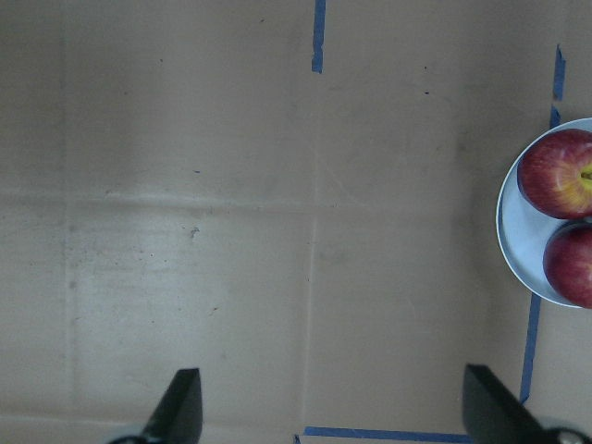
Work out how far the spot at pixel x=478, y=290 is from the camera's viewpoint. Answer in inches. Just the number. 17.1
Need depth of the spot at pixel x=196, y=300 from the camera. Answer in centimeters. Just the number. 44.0
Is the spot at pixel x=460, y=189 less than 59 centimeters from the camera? yes
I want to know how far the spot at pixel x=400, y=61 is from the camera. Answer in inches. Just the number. 16.1
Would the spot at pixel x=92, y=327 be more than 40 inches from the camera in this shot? no
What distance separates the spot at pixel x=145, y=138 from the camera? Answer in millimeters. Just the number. 423
